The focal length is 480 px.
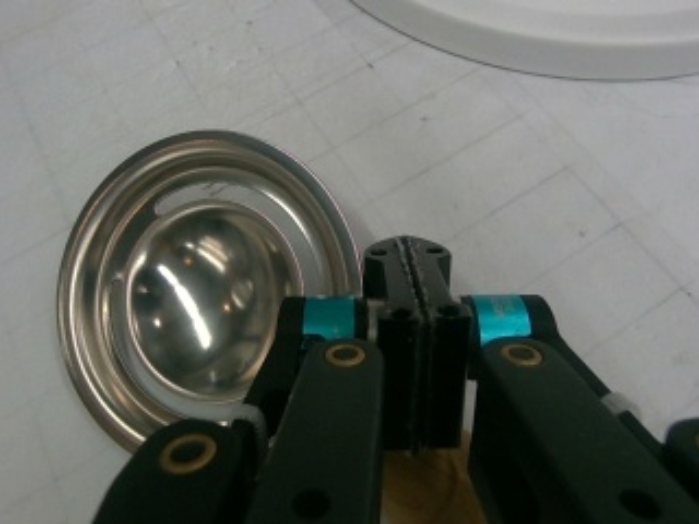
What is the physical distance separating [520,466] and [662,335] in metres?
0.07

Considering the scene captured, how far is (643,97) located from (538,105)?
2.8 centimetres

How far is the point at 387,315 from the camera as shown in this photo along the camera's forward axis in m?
0.08

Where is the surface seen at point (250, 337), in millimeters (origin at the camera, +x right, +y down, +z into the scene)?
(-21, 16, 98)

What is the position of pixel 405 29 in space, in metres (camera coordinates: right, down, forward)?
(0.016, -0.069, 0.140)

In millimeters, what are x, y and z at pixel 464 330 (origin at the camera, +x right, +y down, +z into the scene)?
(18, 11, 75)

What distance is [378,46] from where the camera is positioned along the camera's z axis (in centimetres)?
14.0

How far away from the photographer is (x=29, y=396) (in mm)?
112

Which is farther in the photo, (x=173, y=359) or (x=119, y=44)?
(x=119, y=44)

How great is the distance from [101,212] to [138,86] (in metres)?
0.06

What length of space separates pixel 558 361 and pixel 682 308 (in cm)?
5.9

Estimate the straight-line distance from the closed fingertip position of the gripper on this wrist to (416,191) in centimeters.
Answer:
2.9

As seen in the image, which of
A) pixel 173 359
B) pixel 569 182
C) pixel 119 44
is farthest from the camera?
pixel 119 44

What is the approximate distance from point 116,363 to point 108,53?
103 millimetres

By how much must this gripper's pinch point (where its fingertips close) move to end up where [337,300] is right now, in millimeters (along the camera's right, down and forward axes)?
(-12, -2, -27)

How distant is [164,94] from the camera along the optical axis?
141mm

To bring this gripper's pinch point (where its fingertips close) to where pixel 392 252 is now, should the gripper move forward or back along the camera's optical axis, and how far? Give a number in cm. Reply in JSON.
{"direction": "back", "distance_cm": 1.9}

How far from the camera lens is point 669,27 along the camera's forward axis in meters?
0.11

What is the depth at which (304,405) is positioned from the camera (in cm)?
6.0

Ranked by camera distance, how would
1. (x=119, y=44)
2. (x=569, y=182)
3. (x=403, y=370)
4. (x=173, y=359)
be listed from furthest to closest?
(x=119, y=44) > (x=569, y=182) > (x=173, y=359) > (x=403, y=370)

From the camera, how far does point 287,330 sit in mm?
82

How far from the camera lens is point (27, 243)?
127mm

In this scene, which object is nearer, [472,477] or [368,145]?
[472,477]

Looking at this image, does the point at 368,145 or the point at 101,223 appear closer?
the point at 101,223

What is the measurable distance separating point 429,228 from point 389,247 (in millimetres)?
26

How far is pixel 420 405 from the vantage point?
78 mm

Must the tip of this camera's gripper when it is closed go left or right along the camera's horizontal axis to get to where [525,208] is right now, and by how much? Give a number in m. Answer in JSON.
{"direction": "right", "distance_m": 0.034}
